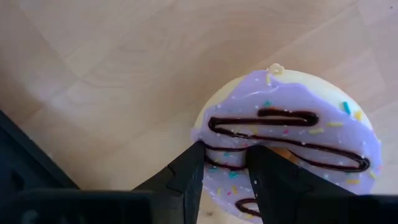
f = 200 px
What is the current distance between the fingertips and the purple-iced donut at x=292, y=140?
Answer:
Approx. 1.5 in.
